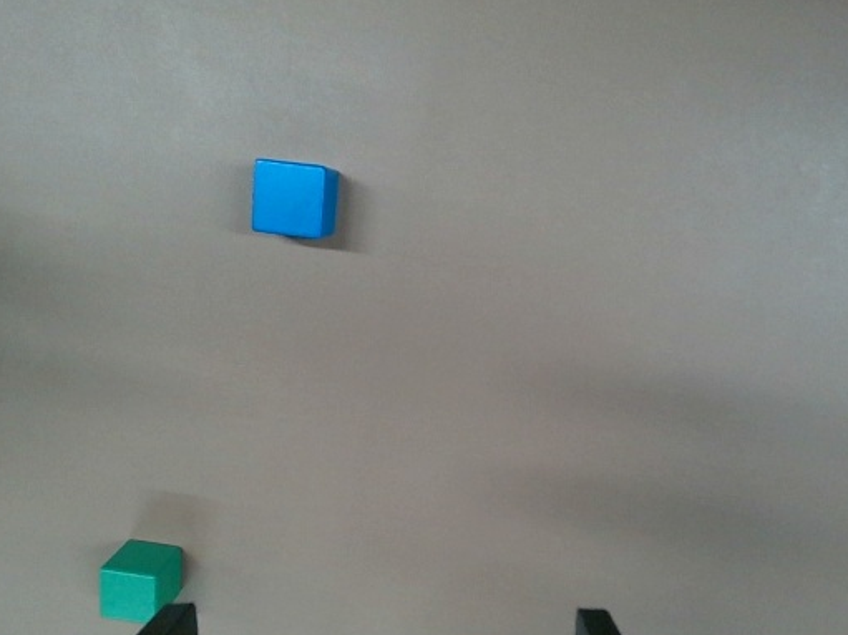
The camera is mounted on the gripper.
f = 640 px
True or false: from the camera, it is false that the green cube at pixel (x=141, y=574) is left of the blue block at pixel (x=296, y=196)?

false

If you push the green cube at pixel (x=141, y=574) sideways from its right side, as seen from the camera, does it move toward the gripper or away from the gripper?

away from the gripper

In top-left-origin pixel coordinates, would checking whether the y of the green cube at pixel (x=141, y=574) exceeds the y of the blue block at pixel (x=296, y=196) return true?

yes

